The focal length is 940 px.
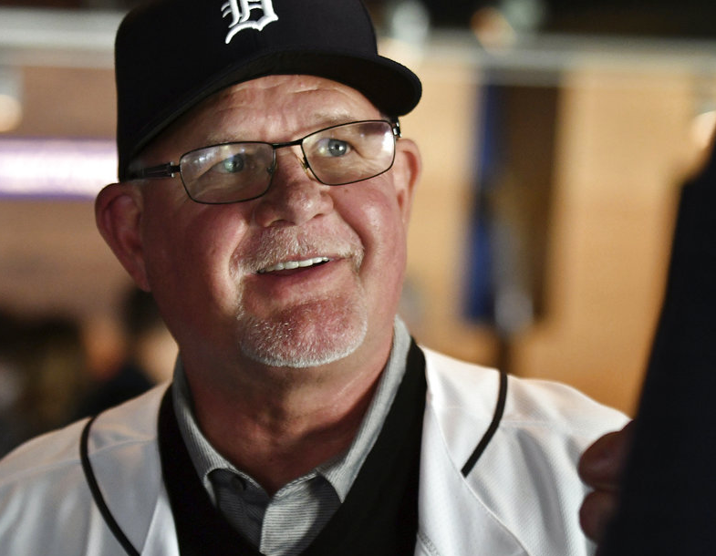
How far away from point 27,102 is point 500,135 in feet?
9.57

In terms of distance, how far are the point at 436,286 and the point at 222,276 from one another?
15.9 feet

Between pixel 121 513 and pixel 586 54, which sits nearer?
pixel 121 513

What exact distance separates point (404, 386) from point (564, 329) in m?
5.01

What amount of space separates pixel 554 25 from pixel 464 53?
148 cm

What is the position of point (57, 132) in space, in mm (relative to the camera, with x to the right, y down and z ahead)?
(-1766, -854, 5573)

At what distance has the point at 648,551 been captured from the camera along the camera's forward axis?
423 millimetres

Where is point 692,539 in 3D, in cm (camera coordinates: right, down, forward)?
(15, 12, 41)

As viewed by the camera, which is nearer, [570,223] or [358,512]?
[358,512]

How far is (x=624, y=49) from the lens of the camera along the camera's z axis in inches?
213

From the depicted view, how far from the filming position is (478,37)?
5.30 metres

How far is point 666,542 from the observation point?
418mm

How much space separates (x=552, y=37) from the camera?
5386 mm

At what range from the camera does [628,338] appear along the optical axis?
6.35 meters

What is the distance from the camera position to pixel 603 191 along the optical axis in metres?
6.25

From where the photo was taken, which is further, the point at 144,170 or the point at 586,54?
the point at 586,54

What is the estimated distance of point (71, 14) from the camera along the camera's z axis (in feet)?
15.3

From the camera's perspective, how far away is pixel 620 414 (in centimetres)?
145

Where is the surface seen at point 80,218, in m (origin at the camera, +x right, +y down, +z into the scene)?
(-1.70, -0.37, 5.81)

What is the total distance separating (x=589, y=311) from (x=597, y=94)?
143cm

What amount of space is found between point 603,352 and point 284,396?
529cm
